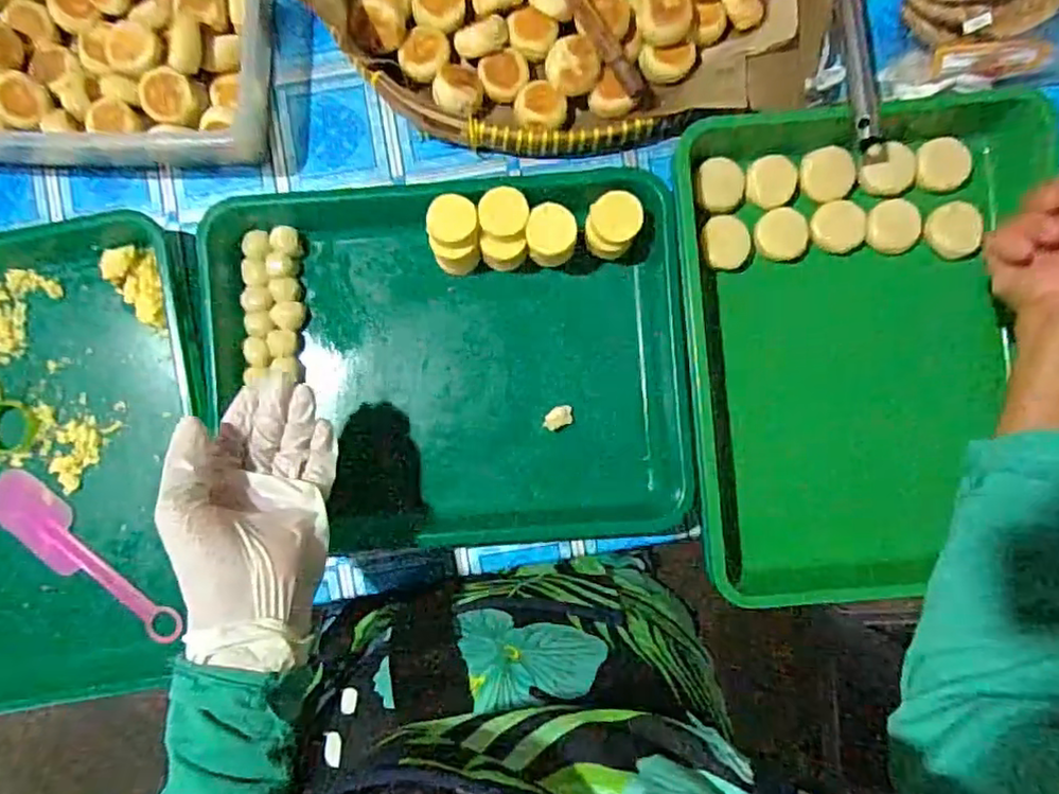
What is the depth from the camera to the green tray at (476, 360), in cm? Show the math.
Edge pixels: (209, 360), (686, 360)
Physical size across the line of sight ≈ 37.2 cm
Apparent size = 686 - 209 = 477 px
Focal length ≈ 660 px
Depth = focal length · physical size / apparent size = 660 · 37.2 / 477 = 51.5 cm
